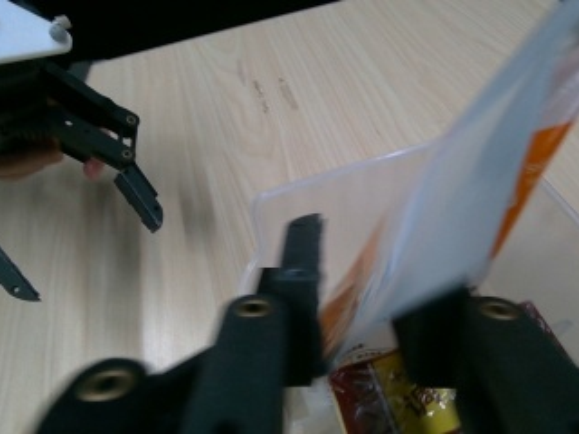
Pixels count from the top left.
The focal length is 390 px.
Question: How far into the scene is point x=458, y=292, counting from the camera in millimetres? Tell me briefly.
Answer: The range from the camera to point x=458, y=292 is 77 mm.

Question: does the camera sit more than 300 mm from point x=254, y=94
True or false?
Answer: True.

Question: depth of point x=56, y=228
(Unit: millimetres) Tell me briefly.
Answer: The camera sees point x=56, y=228 at a depth of 312 mm.

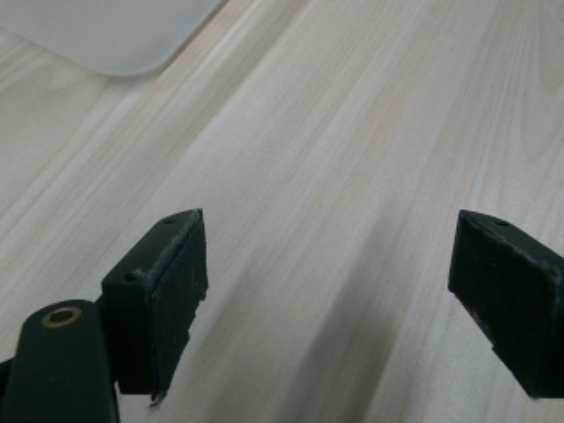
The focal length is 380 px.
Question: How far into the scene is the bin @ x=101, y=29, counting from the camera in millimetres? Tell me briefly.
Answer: The range from the camera to the bin @ x=101, y=29 is 165 mm.

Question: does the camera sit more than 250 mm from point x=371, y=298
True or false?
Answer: False.

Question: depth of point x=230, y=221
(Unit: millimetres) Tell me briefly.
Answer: The camera sees point x=230, y=221 at a depth of 135 mm.

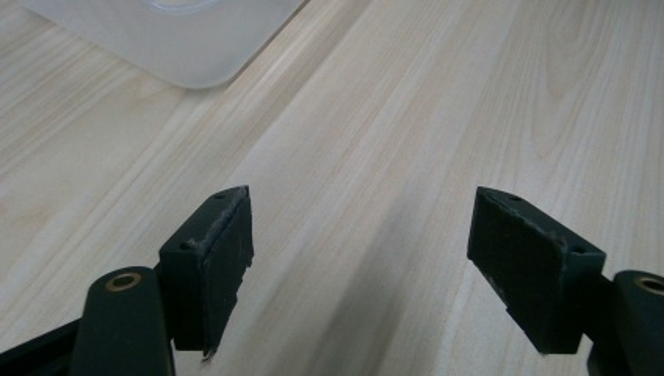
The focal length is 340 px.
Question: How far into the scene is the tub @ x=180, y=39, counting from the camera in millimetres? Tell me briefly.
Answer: The range from the camera to the tub @ x=180, y=39 is 176 mm.

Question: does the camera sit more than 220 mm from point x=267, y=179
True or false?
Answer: False.

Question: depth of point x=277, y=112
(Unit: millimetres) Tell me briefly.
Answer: The camera sees point x=277, y=112 at a depth of 163 mm.

